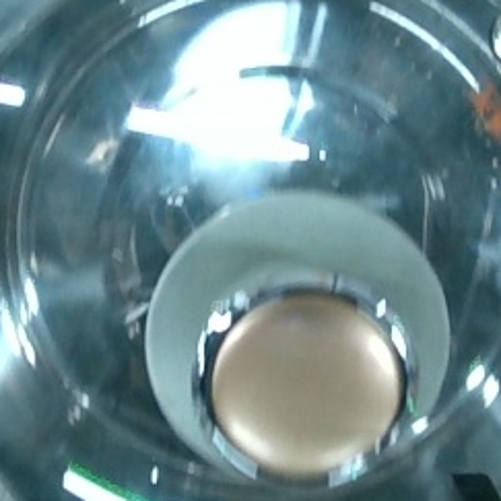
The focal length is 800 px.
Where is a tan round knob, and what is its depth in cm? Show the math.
Location: (302, 384)
Opposite edges: (239, 451), (371, 318)
Span in the image = sqrt((371 - 239)^2 + (451 - 318)^2) = 187 px
Real span ≈ 3.5 cm
Distance = focal length * real span / span in the image = 800 * 3.5 / 187 = 15.0 cm
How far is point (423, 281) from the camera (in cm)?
16.9
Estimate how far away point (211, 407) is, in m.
0.15
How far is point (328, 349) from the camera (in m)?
0.15
